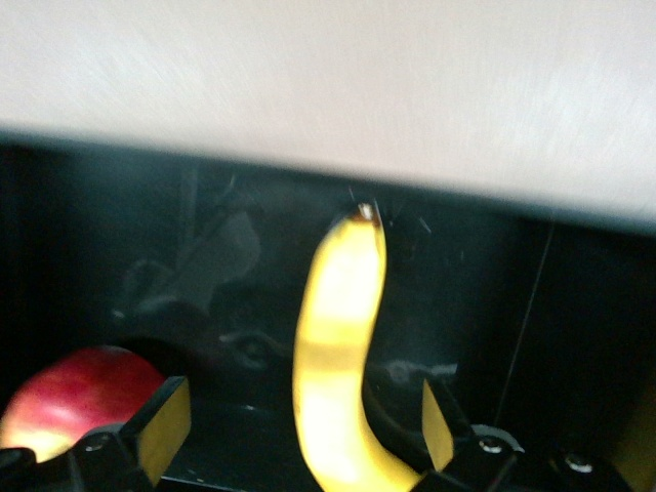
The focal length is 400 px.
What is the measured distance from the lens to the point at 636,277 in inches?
8.10

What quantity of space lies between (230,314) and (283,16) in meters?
0.16

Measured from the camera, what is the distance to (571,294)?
0.692ft

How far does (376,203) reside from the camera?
8.27 inches

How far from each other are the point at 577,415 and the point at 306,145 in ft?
0.72

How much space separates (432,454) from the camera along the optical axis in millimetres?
138

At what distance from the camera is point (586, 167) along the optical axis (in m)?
0.20

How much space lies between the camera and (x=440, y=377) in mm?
234

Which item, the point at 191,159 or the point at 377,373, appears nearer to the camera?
the point at 191,159

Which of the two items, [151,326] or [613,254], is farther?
[151,326]

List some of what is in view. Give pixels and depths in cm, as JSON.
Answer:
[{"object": "apple", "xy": [77, 400], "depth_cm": 18.9}]

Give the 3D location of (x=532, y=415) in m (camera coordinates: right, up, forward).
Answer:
(0.119, -0.098, 0.233)

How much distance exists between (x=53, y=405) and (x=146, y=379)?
4.3cm

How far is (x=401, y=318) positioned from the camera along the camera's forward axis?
0.23 metres

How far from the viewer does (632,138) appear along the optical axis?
0.625ft

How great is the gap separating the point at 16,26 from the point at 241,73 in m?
0.12

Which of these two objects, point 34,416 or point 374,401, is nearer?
point 34,416

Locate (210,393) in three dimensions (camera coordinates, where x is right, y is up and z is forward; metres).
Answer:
(-0.076, -0.090, 0.250)
